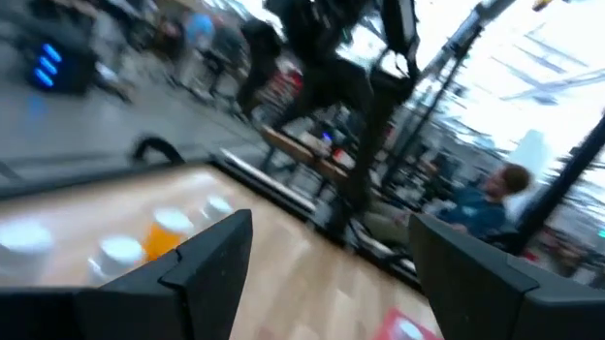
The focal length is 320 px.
Taking depth into account, the spot at pixel x=365, y=261 and the spot at pixel x=550, y=134 are 15.5 ft apart.
The estimated depth of the spot at pixel x=229, y=58 from the camera is 17.3 ft.
The camera depth at the spot at pixel x=550, y=134 is 13.7 ft.
When the spot at pixel x=365, y=261 and the spot at pixel x=578, y=237 are compared by camera distance, the farther is the spot at pixel x=578, y=237.
The camera's distance to the spot at pixel x=533, y=63 comes out to 13.6 ft.
Between the spot at pixel x=229, y=58 and the spot at pixel x=422, y=328, the distance is 17.9 ft.
Looking at the spot at pixel x=493, y=152 and the spot at pixel x=422, y=328, the camera sits closer to the spot at pixel x=422, y=328.
